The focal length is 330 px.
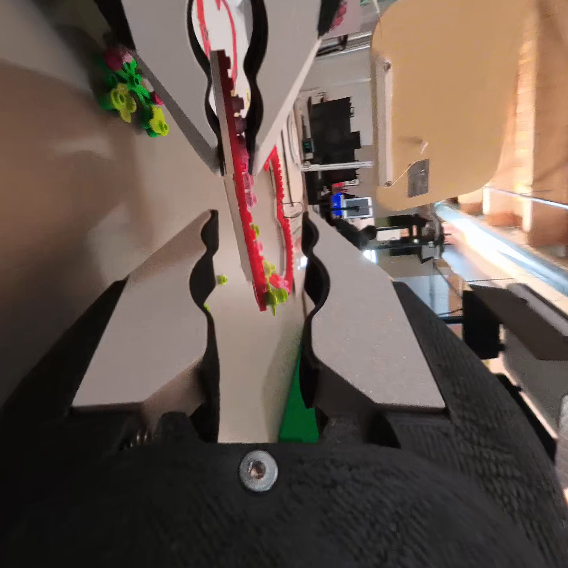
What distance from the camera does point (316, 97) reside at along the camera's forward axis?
371.4cm

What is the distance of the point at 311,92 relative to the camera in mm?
3836

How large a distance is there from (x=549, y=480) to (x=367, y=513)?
0.032 m

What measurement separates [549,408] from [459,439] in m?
0.738

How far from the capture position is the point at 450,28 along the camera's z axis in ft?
1.502

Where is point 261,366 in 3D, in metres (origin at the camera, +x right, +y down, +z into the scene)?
(-0.025, 0.075, 0.324)

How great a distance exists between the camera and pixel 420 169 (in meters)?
0.600

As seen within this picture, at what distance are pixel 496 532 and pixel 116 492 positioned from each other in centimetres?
5.3

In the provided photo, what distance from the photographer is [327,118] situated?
8.826 ft

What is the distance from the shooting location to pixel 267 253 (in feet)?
1.227

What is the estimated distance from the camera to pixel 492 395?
7.1cm

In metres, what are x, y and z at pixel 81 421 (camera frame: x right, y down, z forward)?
(-0.038, 0.025, 0.062)

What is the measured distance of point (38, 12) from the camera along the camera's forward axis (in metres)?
0.091

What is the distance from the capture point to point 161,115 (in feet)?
0.488

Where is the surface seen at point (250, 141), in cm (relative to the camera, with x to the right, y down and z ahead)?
(-1.5, -6.1, 13.1)
